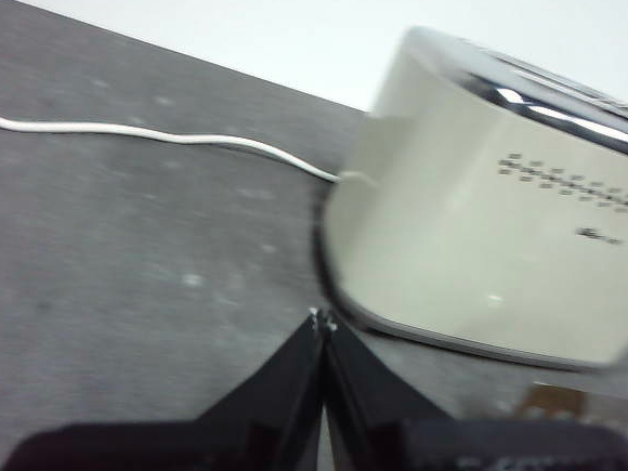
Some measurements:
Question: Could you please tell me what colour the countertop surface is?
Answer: The countertop surface is dark grey.

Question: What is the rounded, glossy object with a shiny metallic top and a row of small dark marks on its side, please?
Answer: It looks like a toaster.

Question: whats closer to the camera point (87,227) or point (500,180)
Answer: Point (500,180)

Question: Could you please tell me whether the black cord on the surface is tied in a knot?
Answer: The cord is actually white, and no knot can be seen in the part that's in view.

Question: How far into the scene is the toaster at (488,217), counting from the camera (centimeters)?
Answer: Approximately 27.2cm

